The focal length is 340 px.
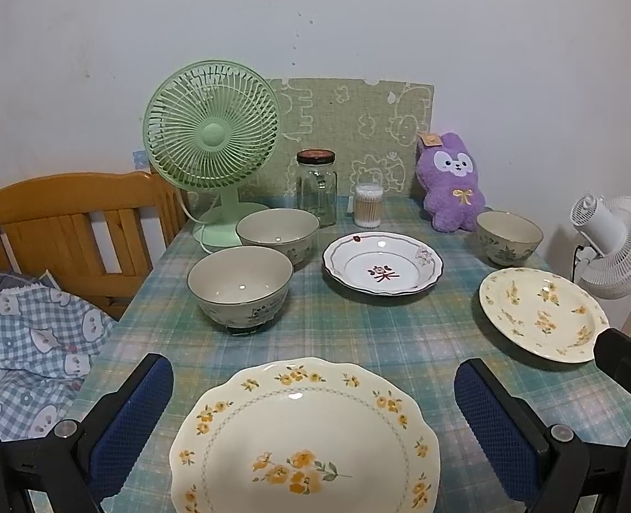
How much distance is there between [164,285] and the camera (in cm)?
49.2

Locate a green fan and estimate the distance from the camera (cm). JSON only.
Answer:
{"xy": [212, 138], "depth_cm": 45.9}

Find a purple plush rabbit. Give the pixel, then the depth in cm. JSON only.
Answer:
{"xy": [454, 185], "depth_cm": 62.9}

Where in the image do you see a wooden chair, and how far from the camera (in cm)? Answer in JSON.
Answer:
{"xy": [70, 227], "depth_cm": 75.3}

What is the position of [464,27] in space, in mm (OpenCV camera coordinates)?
(328, -503, 572)

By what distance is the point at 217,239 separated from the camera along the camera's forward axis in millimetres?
604

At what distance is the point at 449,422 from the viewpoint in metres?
0.286

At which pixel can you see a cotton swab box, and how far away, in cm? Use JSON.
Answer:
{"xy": [368, 206], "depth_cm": 64.1}

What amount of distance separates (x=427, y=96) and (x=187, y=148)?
0.513 metres

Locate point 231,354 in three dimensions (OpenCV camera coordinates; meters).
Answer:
(-0.097, 0.113, 0.374)

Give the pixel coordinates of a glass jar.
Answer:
[315,188]

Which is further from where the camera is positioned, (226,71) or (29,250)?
(29,250)

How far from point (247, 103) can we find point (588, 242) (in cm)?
84.4

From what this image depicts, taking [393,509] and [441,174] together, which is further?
[441,174]

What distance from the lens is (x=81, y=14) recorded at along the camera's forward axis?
506 mm

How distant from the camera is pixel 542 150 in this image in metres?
0.707

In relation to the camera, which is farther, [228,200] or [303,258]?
[228,200]

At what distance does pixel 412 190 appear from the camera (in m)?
0.769

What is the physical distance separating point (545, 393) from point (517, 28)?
765mm

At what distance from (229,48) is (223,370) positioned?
2.019 ft

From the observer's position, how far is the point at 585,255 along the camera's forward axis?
0.674 meters

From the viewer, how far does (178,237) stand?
0.638 meters
